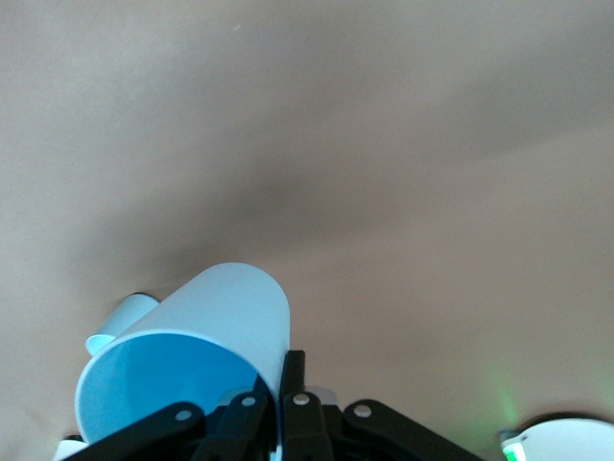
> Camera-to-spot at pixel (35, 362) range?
68.9 cm
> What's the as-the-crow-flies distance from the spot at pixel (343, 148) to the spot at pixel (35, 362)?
72.1 cm
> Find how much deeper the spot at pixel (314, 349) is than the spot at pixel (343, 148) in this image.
19.4 cm
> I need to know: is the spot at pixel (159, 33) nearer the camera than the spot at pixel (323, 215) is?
yes
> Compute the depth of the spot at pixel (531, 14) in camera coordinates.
26.2 cm
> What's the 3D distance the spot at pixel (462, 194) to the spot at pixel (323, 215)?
14.0 cm
